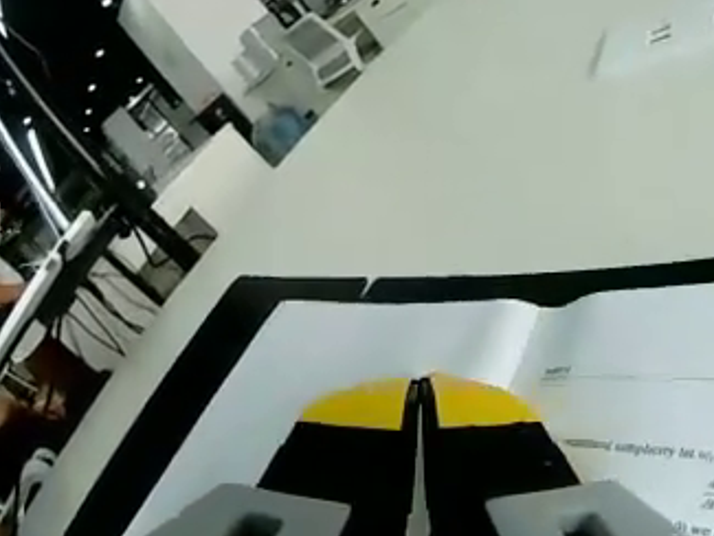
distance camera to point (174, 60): 4046 mm
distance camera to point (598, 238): 140 mm
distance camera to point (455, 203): 220 mm
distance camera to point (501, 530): 56 mm
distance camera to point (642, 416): 79 mm
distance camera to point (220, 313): 346 mm
